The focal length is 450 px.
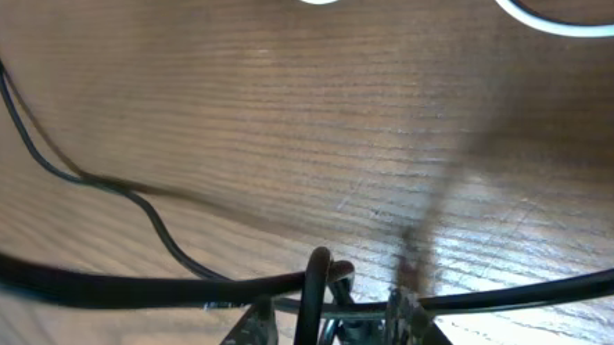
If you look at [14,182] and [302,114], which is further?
[14,182]

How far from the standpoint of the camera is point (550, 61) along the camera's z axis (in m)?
0.13

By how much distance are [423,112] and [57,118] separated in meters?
0.24

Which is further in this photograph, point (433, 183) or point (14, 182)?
point (14, 182)

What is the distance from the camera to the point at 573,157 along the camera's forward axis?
130 mm

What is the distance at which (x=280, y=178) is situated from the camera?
191 mm

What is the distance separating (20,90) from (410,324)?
330mm

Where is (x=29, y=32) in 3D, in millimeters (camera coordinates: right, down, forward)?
(-184, -93, 302)

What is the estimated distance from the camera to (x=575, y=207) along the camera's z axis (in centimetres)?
13.0

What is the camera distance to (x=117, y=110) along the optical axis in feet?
0.83

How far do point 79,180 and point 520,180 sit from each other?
248 millimetres

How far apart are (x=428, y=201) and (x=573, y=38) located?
66mm

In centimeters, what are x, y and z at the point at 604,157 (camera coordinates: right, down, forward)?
(8.5, -0.4, 12.5)

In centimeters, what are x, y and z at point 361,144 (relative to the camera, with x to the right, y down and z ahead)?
(2.0, -1.0, 16.9)

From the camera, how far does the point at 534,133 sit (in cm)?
13.5

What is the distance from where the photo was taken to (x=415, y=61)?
15.5cm

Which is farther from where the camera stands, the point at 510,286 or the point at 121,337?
the point at 121,337

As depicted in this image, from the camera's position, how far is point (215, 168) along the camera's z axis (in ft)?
0.70

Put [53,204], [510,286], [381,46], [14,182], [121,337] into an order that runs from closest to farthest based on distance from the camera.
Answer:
[510,286] < [381,46] < [121,337] < [53,204] < [14,182]

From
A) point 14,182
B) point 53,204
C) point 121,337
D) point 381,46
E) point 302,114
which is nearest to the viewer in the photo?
point 381,46

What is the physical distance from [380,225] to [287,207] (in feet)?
0.14

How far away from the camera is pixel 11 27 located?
1.035ft
